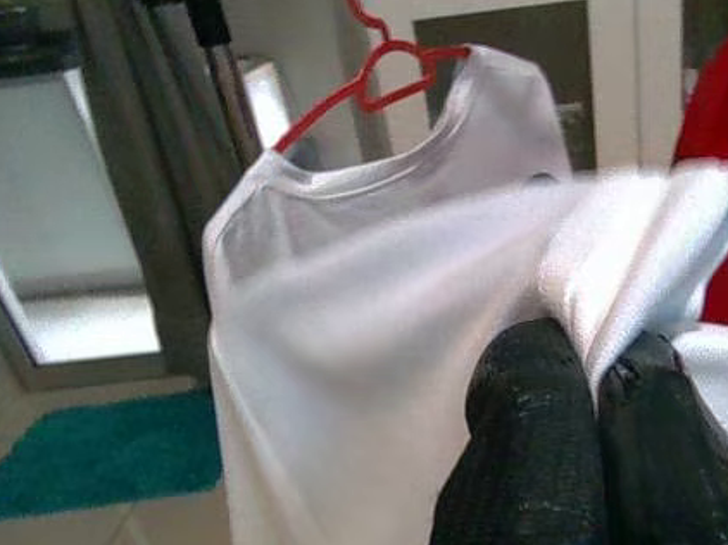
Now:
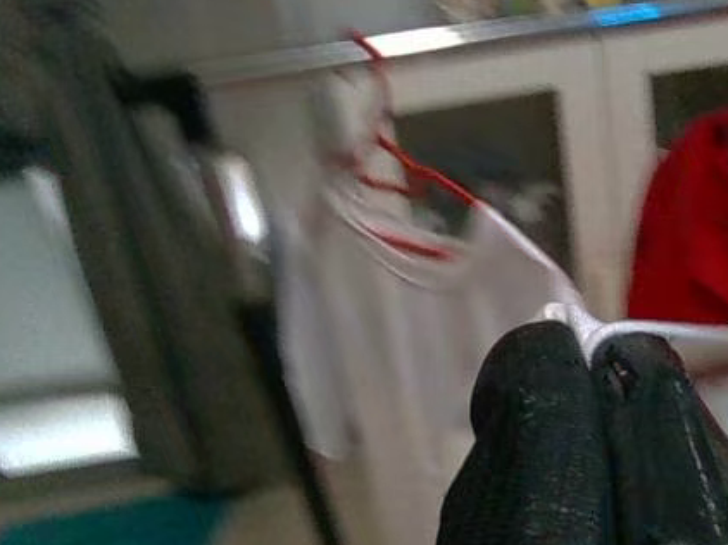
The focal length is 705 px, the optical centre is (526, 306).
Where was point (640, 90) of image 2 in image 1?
[671, 5]
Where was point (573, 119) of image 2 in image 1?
[600, 34]
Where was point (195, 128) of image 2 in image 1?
[210, 27]
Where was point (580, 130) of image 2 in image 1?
[607, 46]
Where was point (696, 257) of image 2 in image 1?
hidden
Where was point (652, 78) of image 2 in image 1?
out of view
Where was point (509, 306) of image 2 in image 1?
hidden
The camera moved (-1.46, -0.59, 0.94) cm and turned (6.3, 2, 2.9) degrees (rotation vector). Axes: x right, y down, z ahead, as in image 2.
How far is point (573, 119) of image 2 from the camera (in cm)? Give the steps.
In image 1: (600, 34)
Lens distortion: small
Corrected for the turn = (600, 34) rotated by (-6.3, -2, -2.9) degrees = (562, 118)
Shift in x = 562 - 573 = -11 px
Pixels from centre = 562 - 526 = 36 px
Depth = (focal length * move right - pixels from centre * move ahead) / shift = (705 * (-1.46) - 36 * 0.94) / (-11) = (-1029.3 - 33.84) / (-11) = -1063.14 / (-11) = 96.6 cm
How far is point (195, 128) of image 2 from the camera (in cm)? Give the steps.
In image 1: (210, 27)
Lens distortion: small
Corrected for the turn = (210, 27) rotated by (-6.3, -2, -2.9) degrees = (180, 126)
Shift in x = 180 - 195 = -15 px
Pixels from centre = 180 - 526 = -346 px
Depth = (focal length * move right - pixels from centre * move ahead) / shift = (705 * (-1.46) - (-346) * 0.94) / (-15) = (-1029.3 - (-325.24)) / (-15) = -704.06 / (-15) = 46.9 cm
